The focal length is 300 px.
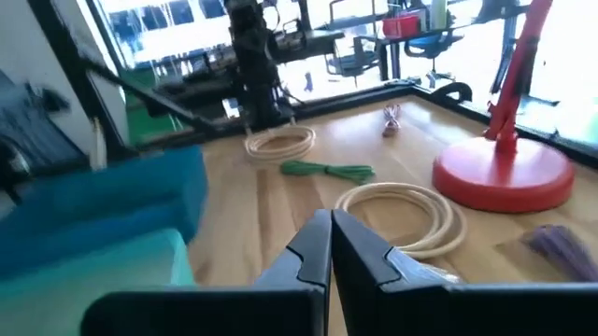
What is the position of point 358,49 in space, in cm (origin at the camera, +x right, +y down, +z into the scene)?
(52.7, -120.2, 301.6)

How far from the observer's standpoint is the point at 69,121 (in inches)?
117.12

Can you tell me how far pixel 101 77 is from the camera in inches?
25.57

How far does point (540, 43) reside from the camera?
1.064 ft

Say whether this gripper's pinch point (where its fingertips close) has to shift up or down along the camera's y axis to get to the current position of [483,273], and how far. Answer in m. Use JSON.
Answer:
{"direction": "down", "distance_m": 0.074}

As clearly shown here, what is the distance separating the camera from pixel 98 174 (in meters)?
0.498

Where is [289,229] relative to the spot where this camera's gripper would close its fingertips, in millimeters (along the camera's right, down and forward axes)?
(-31, 55, 263)

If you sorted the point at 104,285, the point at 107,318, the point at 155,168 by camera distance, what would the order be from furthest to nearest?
the point at 155,168 > the point at 104,285 > the point at 107,318

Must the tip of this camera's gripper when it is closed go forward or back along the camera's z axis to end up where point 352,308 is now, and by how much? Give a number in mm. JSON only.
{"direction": "back", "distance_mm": 32}

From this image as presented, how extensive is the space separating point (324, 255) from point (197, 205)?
38.0cm

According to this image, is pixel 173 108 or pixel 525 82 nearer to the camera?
pixel 525 82

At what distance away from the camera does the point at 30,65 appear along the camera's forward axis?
9.037 ft

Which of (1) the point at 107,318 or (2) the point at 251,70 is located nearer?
(1) the point at 107,318

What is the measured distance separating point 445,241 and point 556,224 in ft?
0.360

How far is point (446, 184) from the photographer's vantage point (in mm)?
370

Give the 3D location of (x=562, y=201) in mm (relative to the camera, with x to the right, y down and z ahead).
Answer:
(272, 34, 318)

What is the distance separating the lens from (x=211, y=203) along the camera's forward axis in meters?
0.461

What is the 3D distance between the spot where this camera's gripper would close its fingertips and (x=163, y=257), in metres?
0.233

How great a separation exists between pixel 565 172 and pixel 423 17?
2.301 metres

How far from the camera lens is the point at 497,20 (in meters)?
2.498

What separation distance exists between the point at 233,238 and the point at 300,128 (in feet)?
1.050

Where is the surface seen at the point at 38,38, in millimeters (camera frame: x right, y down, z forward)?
(-2477, -1211, 2780)

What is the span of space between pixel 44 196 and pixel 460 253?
59.0cm

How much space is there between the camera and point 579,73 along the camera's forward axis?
3.178 m

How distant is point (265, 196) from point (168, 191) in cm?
19.4

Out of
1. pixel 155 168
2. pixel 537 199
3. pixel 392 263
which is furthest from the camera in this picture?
pixel 155 168

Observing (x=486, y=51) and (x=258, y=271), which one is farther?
(x=486, y=51)
